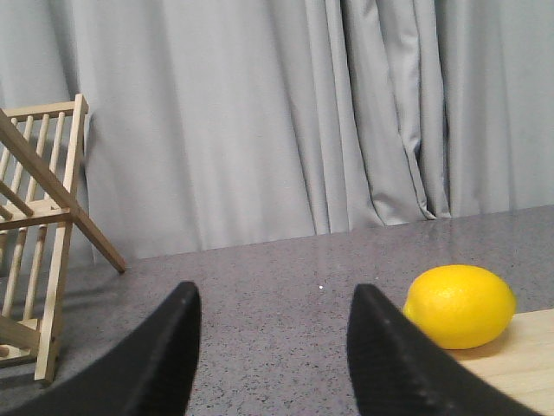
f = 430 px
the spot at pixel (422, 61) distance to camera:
66.5 centimetres
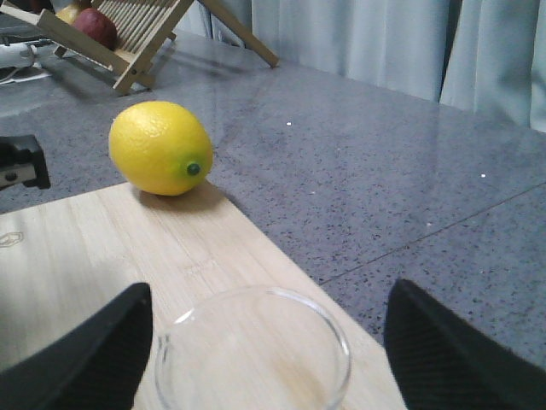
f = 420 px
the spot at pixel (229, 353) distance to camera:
18.2 centimetres
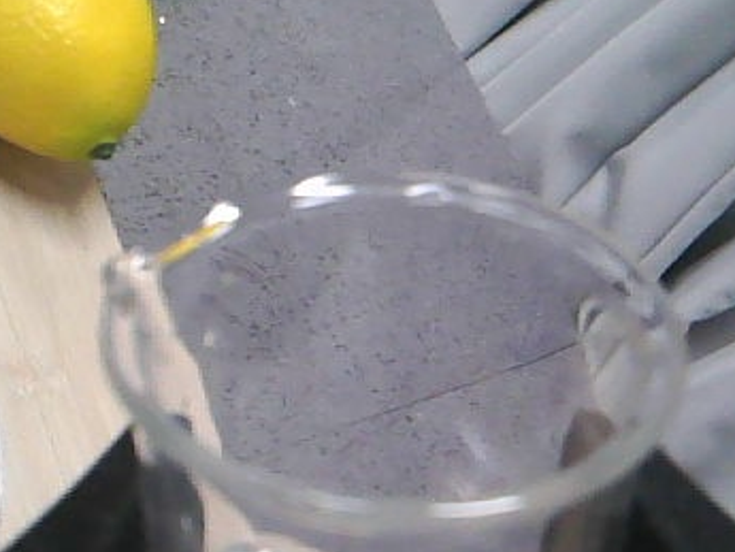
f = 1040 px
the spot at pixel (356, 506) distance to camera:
8.0 centimetres
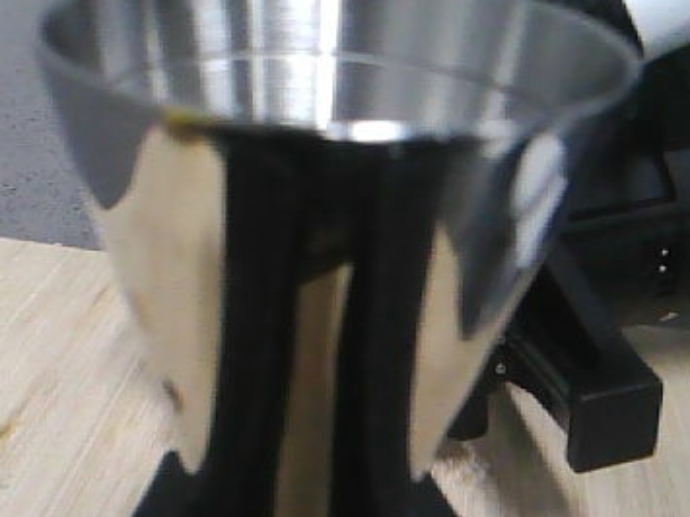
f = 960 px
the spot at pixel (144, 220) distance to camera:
7.3 centimetres
